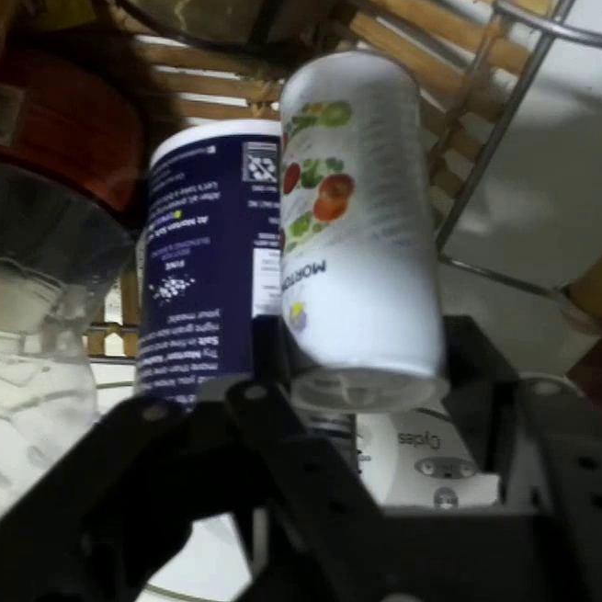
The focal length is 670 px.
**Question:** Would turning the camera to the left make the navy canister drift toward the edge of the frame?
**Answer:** no

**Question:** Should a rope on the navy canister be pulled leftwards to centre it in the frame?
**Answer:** no

